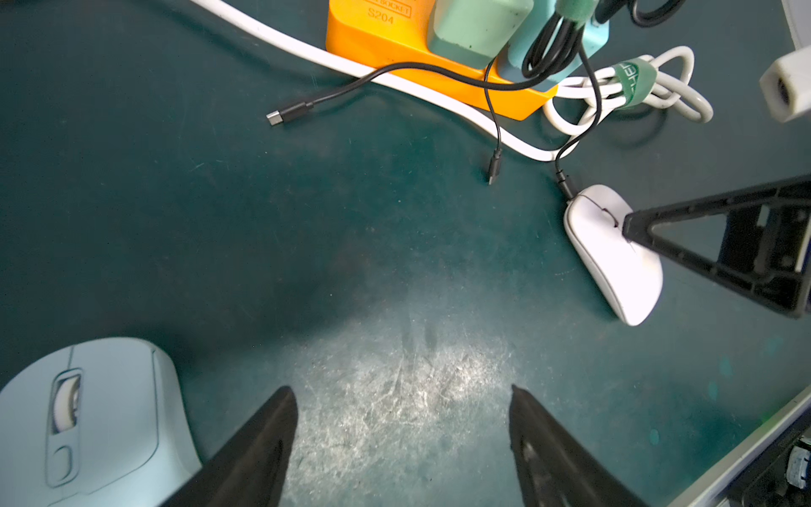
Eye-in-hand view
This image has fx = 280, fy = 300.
In the end effector's frame, what displacement reaches the orange power strip at (376, 40)?
1) left: 1 cm, then down: 11 cm, then forward: 14 cm 2) left: 1 cm, then up: 11 cm, then forward: 14 cm
Answer: 2
Where does the pale blue mouse at (88, 416) sit laterally compared with the fingertips?
1) left: 12 cm 2) right: 12 cm
Answer: 1
Robot, how far up or down in your own frame do you need to shift to line up with the pale blue mouse at (88, 416)? A rough figure will do.
Answer: Down: 2 cm.
